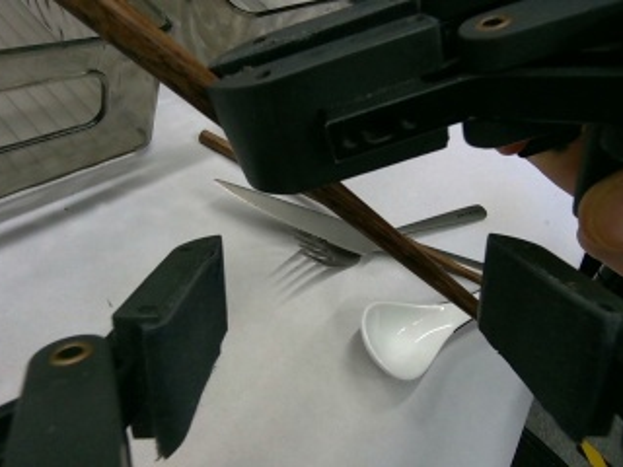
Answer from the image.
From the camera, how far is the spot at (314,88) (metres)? around 0.059 m
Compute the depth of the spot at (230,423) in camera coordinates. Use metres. around 0.178 m
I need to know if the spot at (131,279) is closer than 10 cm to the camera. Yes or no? no
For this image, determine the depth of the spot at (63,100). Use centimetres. around 17.8 cm
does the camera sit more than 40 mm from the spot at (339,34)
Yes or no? yes
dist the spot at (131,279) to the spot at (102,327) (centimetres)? around 2.6 cm
